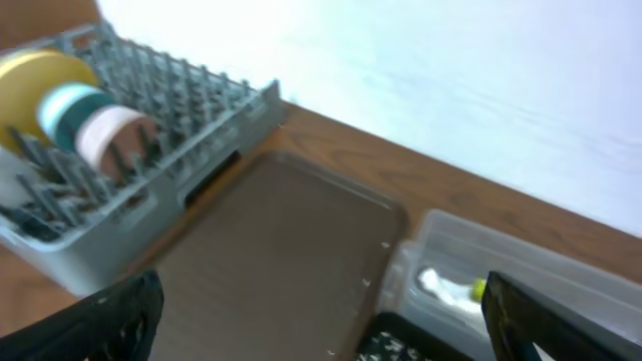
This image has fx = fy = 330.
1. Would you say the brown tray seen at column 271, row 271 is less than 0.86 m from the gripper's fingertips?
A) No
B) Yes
B) Yes
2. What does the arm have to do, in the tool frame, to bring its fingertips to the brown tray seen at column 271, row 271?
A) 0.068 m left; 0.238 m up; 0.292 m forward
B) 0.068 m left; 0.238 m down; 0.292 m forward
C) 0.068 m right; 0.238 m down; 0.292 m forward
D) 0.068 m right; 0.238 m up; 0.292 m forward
B) 0.068 m left; 0.238 m down; 0.292 m forward
